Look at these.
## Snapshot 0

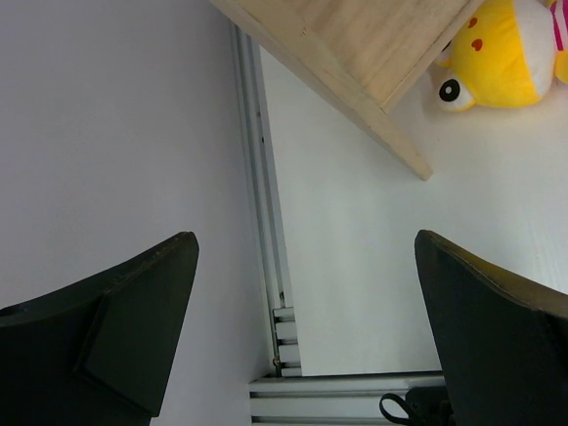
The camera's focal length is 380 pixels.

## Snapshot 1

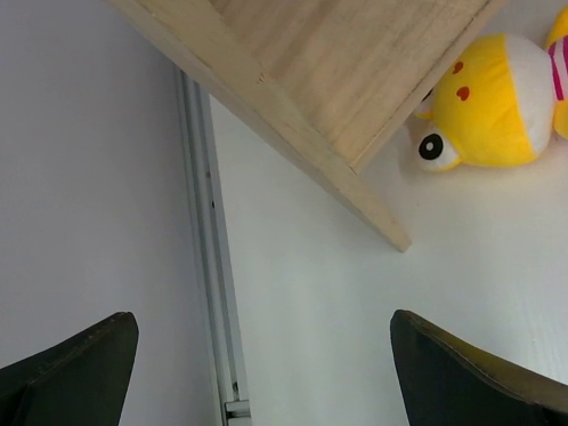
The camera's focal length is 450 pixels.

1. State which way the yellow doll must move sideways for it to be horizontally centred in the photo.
Left.
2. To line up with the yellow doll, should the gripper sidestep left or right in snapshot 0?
Right.
